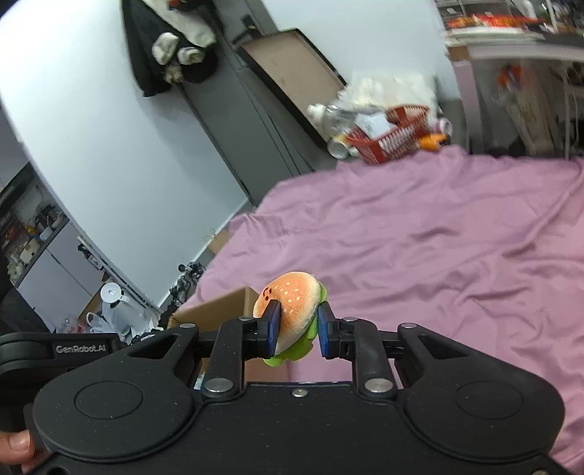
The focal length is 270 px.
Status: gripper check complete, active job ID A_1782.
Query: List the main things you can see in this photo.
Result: In view are a black gripper, an orange and green object, an open cardboard box, a pink cloth, a red basket with items in it, and dark clothing hanging up.
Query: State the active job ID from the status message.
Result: A_1782
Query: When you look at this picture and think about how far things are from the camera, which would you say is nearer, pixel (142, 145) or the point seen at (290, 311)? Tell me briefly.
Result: The point seen at (290, 311) is closer to the camera.
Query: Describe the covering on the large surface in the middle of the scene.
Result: The surface is covered with a wrinkled pink-purple cloth.
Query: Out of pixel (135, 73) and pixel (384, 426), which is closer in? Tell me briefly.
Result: Pixel (384, 426), I think.
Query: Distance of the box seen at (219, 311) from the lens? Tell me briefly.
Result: It's roughly 35.9 cm from the lens.
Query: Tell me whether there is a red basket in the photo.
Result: Yes, there is a red basket in the photo.
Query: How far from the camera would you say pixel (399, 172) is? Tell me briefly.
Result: Close to 50.2 cm.
